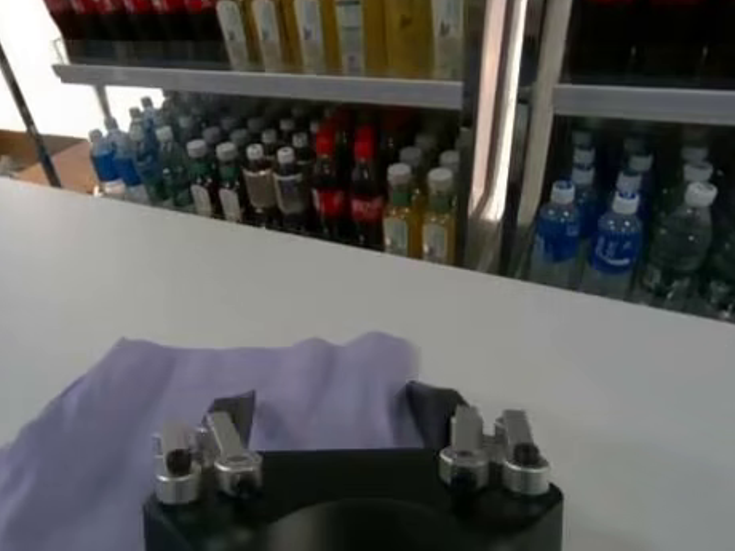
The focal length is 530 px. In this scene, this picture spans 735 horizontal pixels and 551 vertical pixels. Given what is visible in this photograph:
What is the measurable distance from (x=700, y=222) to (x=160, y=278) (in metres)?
0.702

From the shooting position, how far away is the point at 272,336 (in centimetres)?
27.0

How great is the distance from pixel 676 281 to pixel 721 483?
662 mm

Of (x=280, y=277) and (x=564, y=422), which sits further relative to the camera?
(x=280, y=277)

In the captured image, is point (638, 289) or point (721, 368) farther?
point (638, 289)

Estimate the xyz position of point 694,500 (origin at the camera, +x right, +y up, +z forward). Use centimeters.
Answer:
(11.3, -7.9, 19.2)

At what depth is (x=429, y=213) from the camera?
0.887 m

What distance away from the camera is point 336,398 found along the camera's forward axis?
0.235 meters

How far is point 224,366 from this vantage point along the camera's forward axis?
0.837 feet

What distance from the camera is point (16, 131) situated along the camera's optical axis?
216.7cm

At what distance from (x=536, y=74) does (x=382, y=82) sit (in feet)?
0.714

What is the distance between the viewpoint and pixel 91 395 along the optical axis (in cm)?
24.3

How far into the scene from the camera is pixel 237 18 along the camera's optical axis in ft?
2.767

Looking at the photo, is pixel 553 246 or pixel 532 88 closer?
pixel 532 88

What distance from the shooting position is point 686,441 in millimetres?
211

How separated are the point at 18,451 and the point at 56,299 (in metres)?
0.115

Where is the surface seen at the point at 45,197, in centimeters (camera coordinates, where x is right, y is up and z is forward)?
(-26.8, 6.5, 41.9)

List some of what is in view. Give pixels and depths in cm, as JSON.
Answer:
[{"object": "purple sleeve", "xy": [75, 451], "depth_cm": 21.7}]
